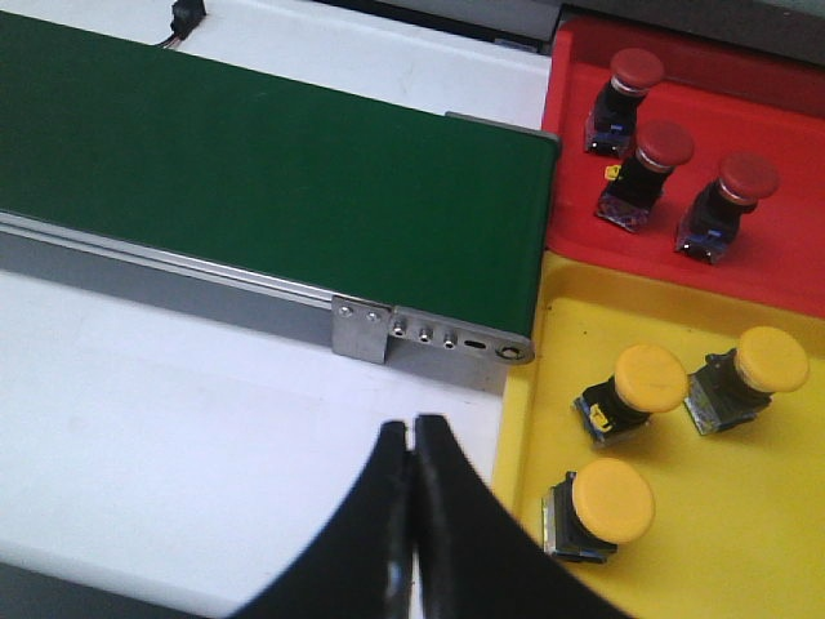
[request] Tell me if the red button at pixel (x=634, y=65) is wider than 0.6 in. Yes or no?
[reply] Yes.
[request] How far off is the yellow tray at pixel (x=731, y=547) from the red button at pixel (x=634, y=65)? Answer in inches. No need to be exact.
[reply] 12 in.
